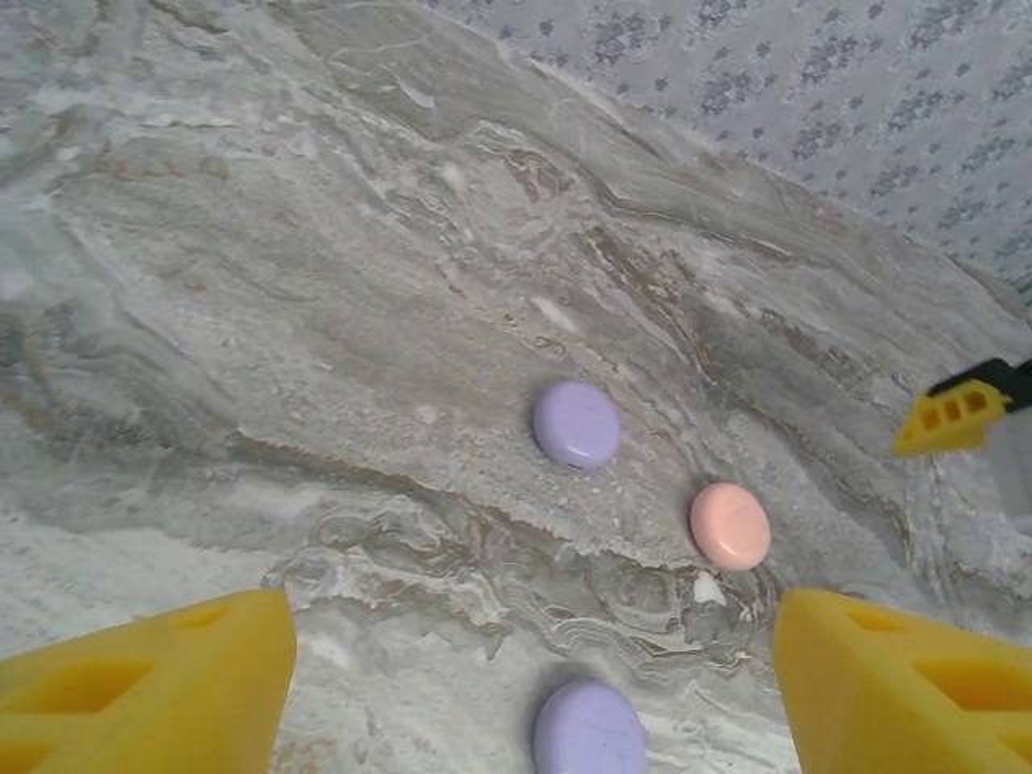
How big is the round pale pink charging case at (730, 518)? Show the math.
True size ≈ 4.6 cm
Edge pixels: (730, 484), (730, 570)
Size in pixels = 570 - 484 = 86 px
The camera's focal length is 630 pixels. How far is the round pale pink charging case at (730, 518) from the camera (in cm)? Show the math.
Depth = focal length × true size / size in pixels = 630 × 4.6 / 86 = 33.7 cm
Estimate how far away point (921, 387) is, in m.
0.545
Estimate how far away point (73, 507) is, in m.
0.225
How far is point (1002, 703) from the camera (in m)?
0.066
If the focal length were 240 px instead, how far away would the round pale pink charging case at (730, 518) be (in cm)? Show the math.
Depth = focal length × true size / size in pixels = 240 × 4.6 / 86 = 12.8 cm
